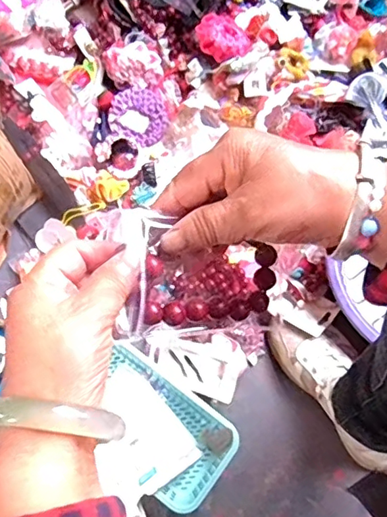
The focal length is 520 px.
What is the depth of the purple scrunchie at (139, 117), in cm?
87.0
